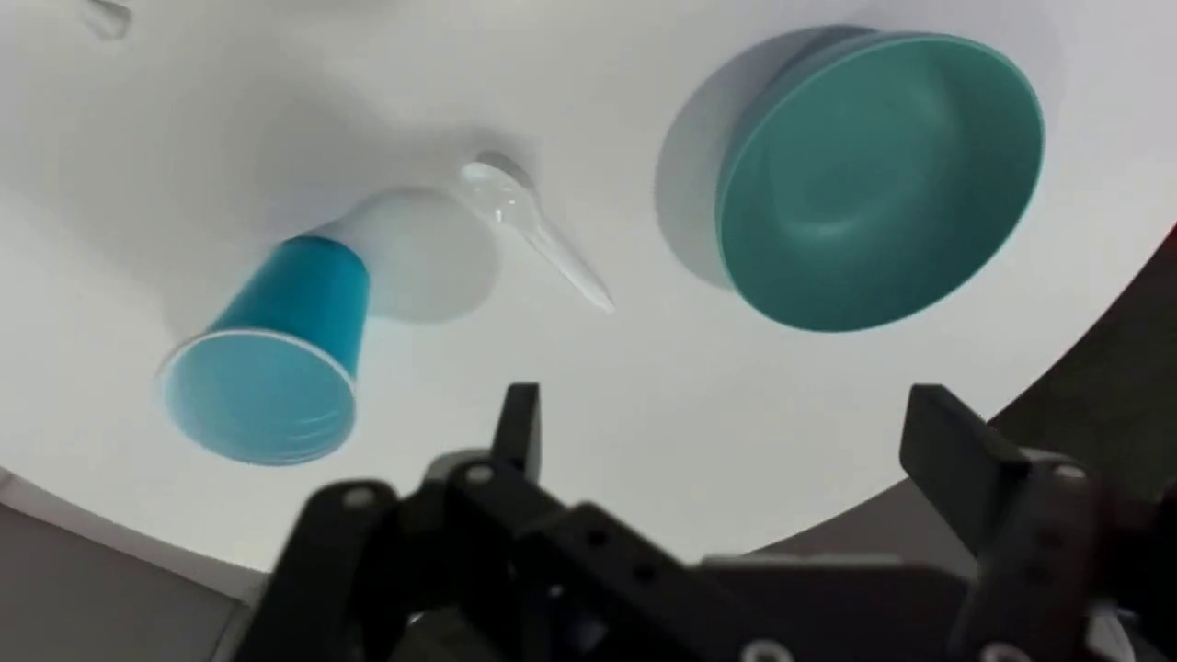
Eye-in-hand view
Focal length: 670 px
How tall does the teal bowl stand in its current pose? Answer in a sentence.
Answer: As it sits, the teal bowl is 0.054m tall.
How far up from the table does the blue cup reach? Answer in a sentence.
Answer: The blue cup rises 0.128m from the table.
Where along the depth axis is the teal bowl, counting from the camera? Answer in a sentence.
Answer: The camera's distance to the teal bowl comes out to 0.411m.
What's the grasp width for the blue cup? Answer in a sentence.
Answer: Edge to edge, the blue cup spans 0.083m.
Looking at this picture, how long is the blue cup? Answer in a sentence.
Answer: End to end, the blue cup spans about 0.124m.
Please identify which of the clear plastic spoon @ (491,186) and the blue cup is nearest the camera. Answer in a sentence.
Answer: Of the two, the clear plastic spoon @ (491,186) and the blue cup, the one nearest the camera is the blue cup.
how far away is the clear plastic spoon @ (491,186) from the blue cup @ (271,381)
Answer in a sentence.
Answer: The blue cup @ (271,381) and the clear plastic spoon @ (491,186) are 0.159m apart.
